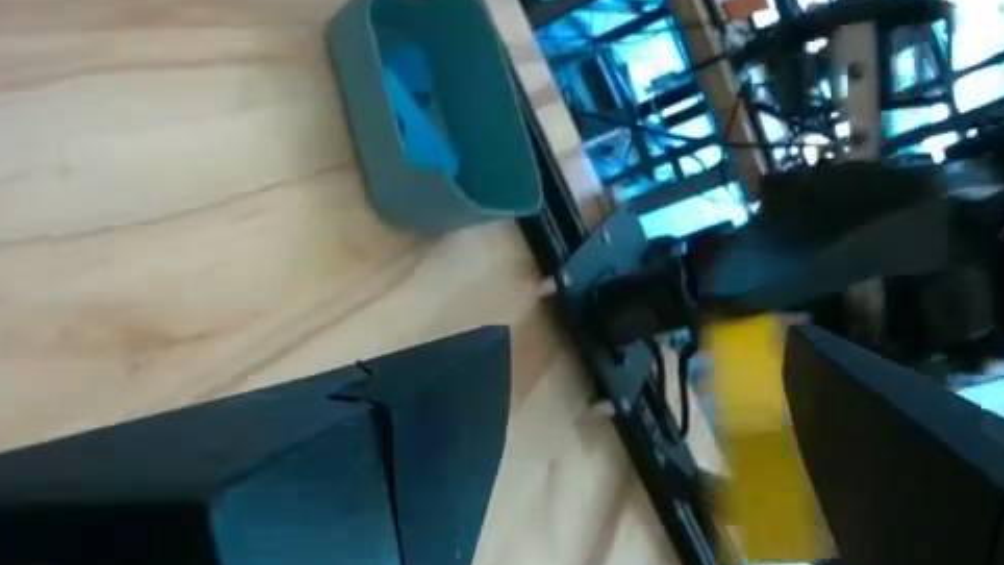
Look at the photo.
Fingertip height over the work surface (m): 0.206
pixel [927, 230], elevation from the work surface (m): 0.254
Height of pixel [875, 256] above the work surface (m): 0.239
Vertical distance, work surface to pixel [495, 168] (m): 0.035
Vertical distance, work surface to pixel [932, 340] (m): 0.245
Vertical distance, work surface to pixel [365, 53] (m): 0.029
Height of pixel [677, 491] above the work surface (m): 0.020
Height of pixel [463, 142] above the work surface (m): 0.019
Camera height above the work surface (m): 0.248
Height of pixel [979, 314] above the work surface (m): 0.260
